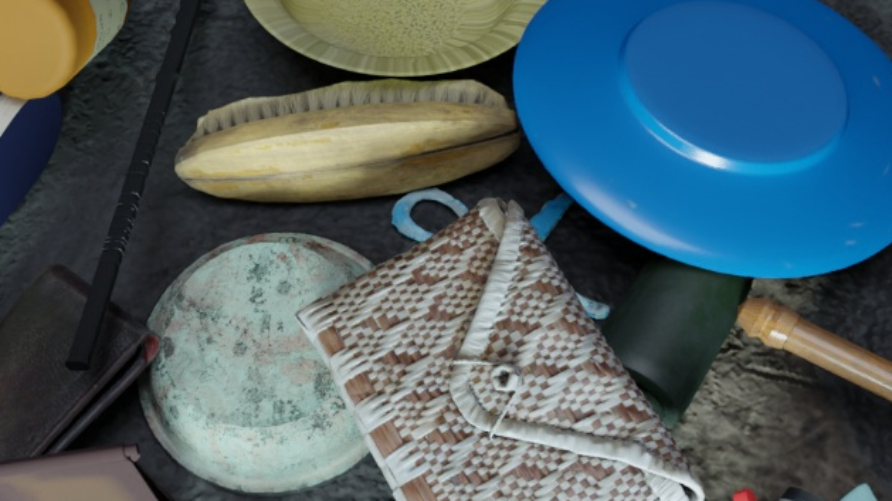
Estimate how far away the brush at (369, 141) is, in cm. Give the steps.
Edge pixels: (176, 159), (517, 124)
Actual size across the view ~ 19.3 cm
Size in pixels = sqrt((517 - 176)**2 + (159 - 124)**2) = 343 px
Focal length ~ 1300 px
Depth = focal length * actual size / size in pixels = 1300 * 19.3 / 343 = 73.1 cm
